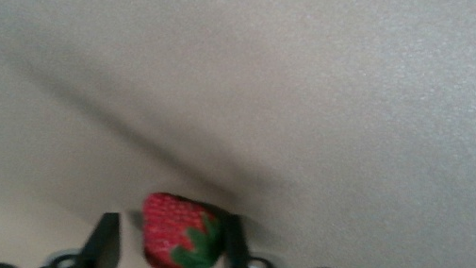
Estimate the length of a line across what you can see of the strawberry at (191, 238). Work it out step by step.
True span: about 3.0 cm
Edge pixels: (143, 238), (221, 238)
Apparent span = 221 - 143 = 78 px
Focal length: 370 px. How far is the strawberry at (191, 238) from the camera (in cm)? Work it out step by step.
Depth = focal length * true span / apparent span = 370 * 3.0 / 78 = 14.2 cm
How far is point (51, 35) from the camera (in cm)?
15.0
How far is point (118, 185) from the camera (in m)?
0.161
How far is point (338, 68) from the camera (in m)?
0.131
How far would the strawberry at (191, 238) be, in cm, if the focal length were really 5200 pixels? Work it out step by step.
Depth = focal length * true span / apparent span = 5200 * 3.0 / 78 = 200.0 cm
